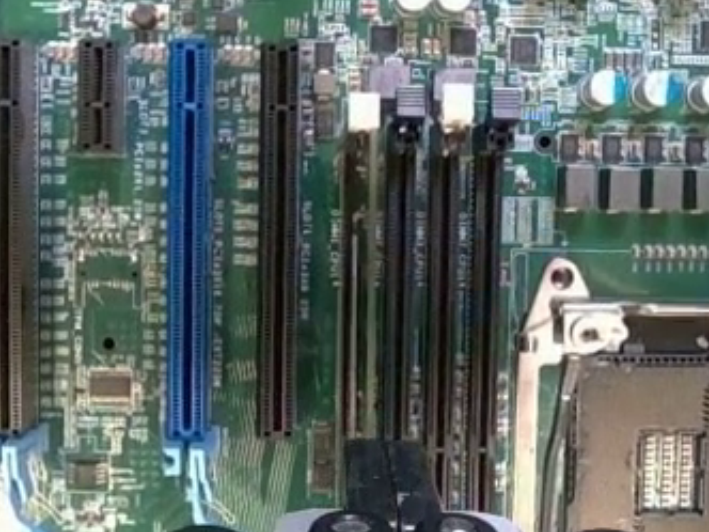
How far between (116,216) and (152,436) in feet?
0.175

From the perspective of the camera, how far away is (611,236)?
20.5cm

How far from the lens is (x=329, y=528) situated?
11.3 centimetres

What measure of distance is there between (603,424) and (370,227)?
7.4 cm

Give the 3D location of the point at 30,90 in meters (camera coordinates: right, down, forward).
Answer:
(-0.074, -0.040, 0.188)

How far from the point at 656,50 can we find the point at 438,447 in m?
0.109

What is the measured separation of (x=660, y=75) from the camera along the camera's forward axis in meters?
0.197

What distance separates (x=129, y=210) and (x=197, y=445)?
5.7 cm

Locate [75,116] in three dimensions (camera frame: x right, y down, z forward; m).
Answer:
(-0.065, -0.035, 0.193)

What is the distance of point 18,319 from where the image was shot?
18.8 centimetres

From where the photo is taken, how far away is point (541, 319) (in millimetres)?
204

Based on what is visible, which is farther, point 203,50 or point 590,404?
point 590,404

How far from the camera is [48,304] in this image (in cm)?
19.7

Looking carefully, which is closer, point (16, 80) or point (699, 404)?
point (16, 80)

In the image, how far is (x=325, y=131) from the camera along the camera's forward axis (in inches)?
7.76

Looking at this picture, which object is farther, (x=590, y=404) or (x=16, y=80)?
(x=590, y=404)

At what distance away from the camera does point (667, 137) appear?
0.204 metres

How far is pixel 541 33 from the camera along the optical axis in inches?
7.88

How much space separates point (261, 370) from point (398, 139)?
6.2cm

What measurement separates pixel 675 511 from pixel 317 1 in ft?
0.496

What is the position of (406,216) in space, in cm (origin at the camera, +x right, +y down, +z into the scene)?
(1.2, -1.2, 19.8)
